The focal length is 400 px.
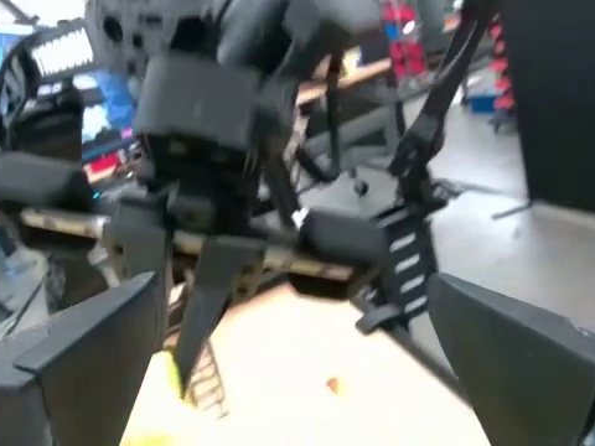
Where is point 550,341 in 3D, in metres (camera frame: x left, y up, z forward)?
(-0.043, -0.020, 0.072)

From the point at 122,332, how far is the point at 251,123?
3.99 inches

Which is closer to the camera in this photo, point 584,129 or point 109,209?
point 109,209

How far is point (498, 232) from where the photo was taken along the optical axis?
234.0 cm

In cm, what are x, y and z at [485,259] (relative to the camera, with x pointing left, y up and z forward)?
(-95.4, -18.8, 213.1)

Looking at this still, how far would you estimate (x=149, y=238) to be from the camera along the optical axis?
17.8 cm

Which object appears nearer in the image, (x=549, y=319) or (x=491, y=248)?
(x=549, y=319)

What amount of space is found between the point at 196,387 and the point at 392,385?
0.782 feet

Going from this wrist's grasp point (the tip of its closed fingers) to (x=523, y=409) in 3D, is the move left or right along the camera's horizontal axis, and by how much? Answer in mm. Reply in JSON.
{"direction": "right", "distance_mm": 42}

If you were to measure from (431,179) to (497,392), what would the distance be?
705 mm

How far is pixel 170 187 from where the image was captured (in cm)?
18.5

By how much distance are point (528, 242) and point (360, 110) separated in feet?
4.754

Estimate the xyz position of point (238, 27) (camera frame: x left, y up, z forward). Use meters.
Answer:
(0.028, 0.091, 0.185)

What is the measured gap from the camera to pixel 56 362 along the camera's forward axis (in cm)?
5.9

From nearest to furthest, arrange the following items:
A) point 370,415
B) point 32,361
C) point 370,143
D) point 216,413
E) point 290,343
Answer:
point 32,361
point 370,415
point 216,413
point 290,343
point 370,143

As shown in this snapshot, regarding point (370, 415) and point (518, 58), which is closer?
point (370, 415)

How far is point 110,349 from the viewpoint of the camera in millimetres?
74

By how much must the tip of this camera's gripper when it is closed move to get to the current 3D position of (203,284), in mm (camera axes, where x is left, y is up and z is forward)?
(44, -8, 71)

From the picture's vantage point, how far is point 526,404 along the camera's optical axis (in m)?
0.078

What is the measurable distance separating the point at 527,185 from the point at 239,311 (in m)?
2.370

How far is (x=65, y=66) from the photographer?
288 mm

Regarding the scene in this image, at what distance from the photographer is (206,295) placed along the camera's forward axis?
0.181 metres

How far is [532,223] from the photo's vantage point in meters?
2.313

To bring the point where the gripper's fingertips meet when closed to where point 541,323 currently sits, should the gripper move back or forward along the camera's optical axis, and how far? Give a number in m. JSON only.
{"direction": "back", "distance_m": 0.032}

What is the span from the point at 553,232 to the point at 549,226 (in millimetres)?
73

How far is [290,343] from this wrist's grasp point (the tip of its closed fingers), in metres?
0.441

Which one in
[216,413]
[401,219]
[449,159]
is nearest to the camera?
[216,413]
